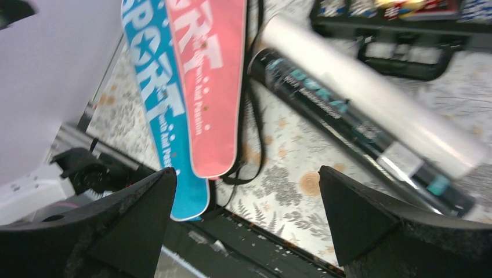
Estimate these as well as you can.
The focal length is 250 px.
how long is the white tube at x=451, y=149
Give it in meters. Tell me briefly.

The length of the white tube at x=451, y=149 is about 0.389m.

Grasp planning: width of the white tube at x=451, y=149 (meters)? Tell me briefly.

The physical width of the white tube at x=451, y=149 comes out to 0.061m.

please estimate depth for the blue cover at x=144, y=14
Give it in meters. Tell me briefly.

The blue cover at x=144, y=14 sits 0.656m from the camera.

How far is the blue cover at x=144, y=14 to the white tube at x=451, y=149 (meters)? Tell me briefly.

The estimated distance from the white tube at x=451, y=149 to the blue cover at x=144, y=14 is 0.724m.

